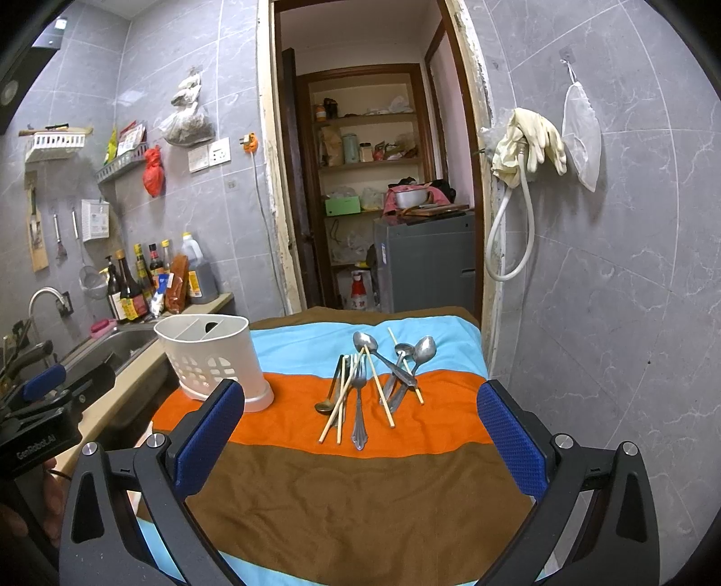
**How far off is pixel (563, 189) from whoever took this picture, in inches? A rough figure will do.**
22 in from the camera.

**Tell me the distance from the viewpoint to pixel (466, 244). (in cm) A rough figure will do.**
Roughly 126 cm.

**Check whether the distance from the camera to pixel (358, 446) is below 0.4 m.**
yes

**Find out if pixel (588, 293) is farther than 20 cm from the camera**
yes

